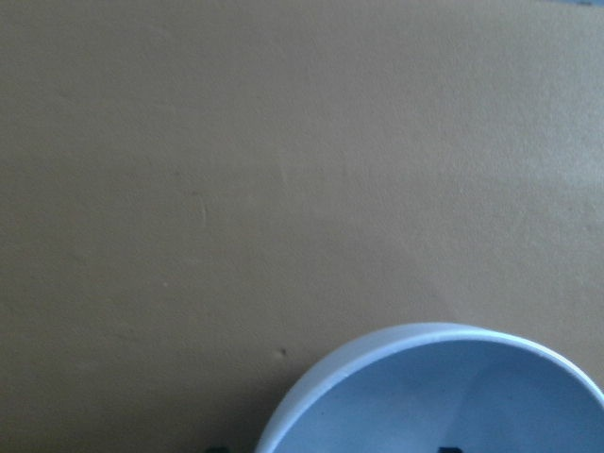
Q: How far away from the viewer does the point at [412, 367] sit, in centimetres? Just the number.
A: 18.4
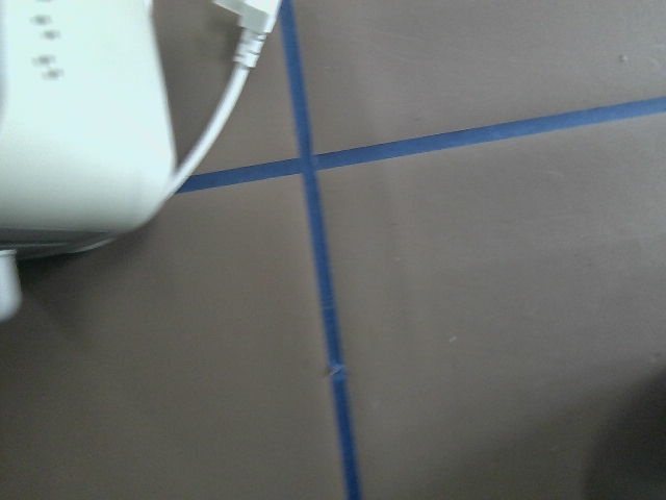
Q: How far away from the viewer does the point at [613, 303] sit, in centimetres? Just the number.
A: 31.2
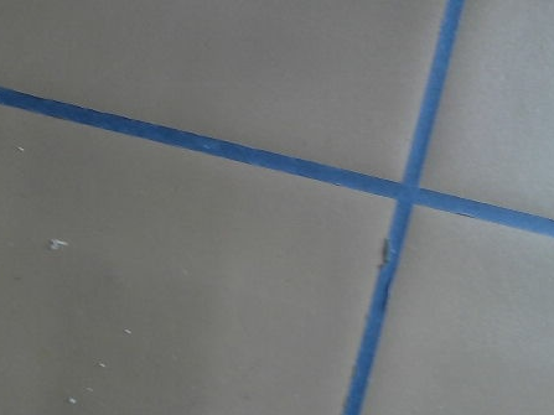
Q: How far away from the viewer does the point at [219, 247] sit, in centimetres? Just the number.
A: 33.3
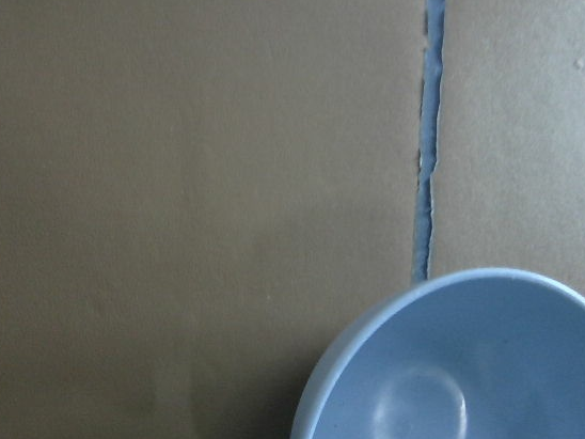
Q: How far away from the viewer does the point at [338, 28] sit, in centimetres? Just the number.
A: 26.3
